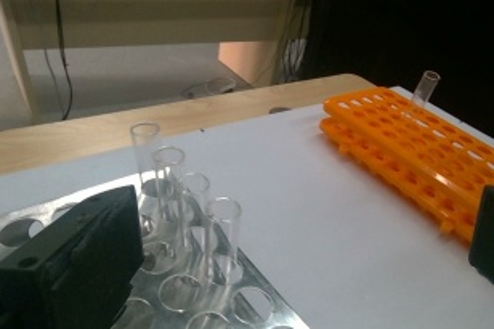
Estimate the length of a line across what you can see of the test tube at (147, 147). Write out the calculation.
Real size: about 4.1 cm
Edge pixels: (143, 121), (154, 195)
Apparent size = sqrt((154 - 143)^2 + (195 - 121)^2) = 75 px
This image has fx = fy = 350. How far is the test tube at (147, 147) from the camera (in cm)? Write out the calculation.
Distance from the camera = focal length * real size / apparent size = 350 * 4.1 / 75 = 19.1 cm
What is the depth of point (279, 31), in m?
1.727
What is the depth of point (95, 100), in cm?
165.4
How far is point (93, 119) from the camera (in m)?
0.411
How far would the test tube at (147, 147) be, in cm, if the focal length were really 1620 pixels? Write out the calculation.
Distance from the camera = focal length * real size / apparent size = 1620 * 4.1 / 75 = 88.6 cm
